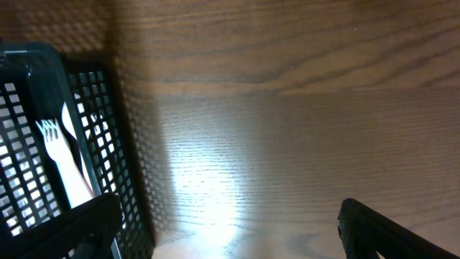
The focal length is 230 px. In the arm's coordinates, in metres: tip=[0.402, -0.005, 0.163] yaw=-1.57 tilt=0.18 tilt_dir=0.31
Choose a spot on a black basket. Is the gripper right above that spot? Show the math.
Black basket: pixel (36, 71)
Going straight down, the gripper lands at: (237, 120)
Offset right in the image: about -0.226 m
Offset up in the image: about 0.053 m
Image right, in the arm's axes = (cos(yaw), sin(yaw)) = (cos(-1.57), sin(-1.57)) = (0.001, -1.000)
Image up, in the arm's axes = (-sin(yaw), cos(yaw)) = (1.000, 0.001)
Move = offset right * image right + offset up * image up = -0.226 * (0.001, -1.000) + 0.053 * (1.000, 0.001) = (0.053, 0.226) m
Goal = tip + move = (0.402, -0.005) + (0.053, 0.226) = (0.455, 0.221) m
Distance to move = sqrt(0.053^2 + 0.226^2) = 0.232 m
Lined up (within 0.02 m)? 0.232 >= 0.02, so no
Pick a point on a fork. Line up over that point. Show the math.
Fork: pixel (79, 191)
Going straight down, the gripper lands at: (237, 120)
Offset right in the image: about -0.199 m
Offset up in the image: about -0.095 m
Image right, in the arm's axes = (cos(yaw), sin(yaw)) = (cos(-1.57), sin(-1.57)) = (0.001, -1.000)
Image up, in the arm's axes = (-sin(yaw), cos(yaw)) = (1.000, 0.001)
Move = offset right * image right + offset up * image up = -0.199 * (0.001, -1.000) + (-0.095) * (1.000, 0.001) = (-0.095, 0.199) m
Goal = tip + move = (0.402, -0.005) + (-0.095, 0.199) = (0.307, 0.194) m
Distance to move = sqrt((-0.095)^2 + 0.199^2) = 0.221 m
Lined up before the move (within 0.02 m)? 0.221 >= 0.02, so no
